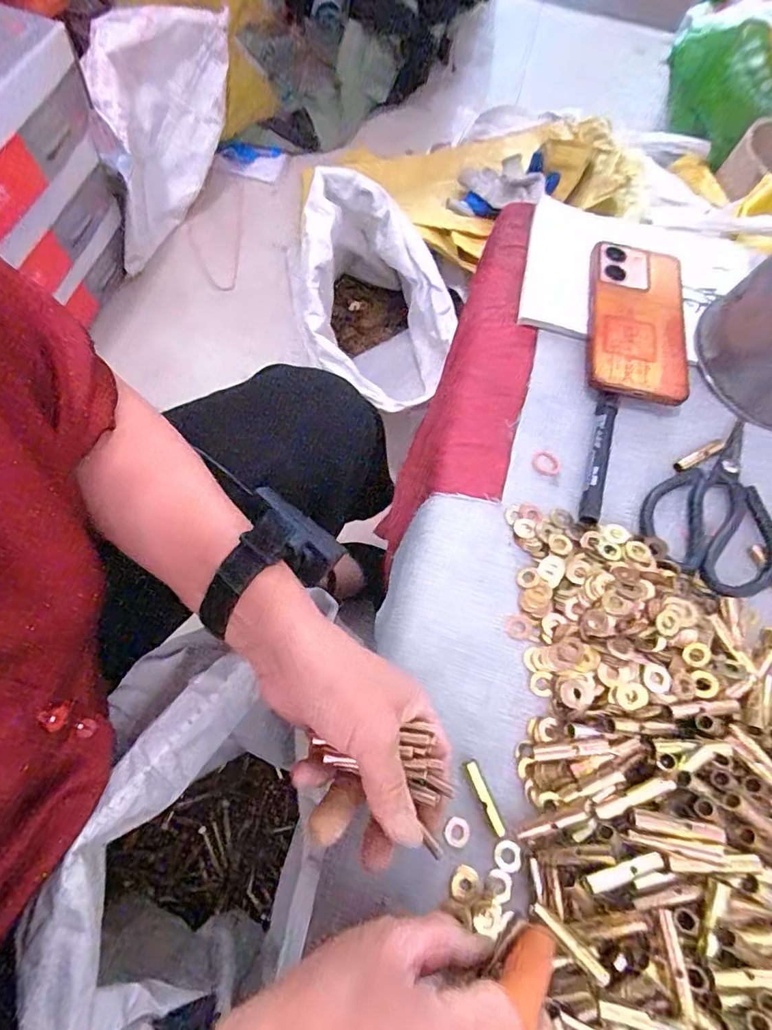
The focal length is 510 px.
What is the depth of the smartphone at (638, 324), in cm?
43.2
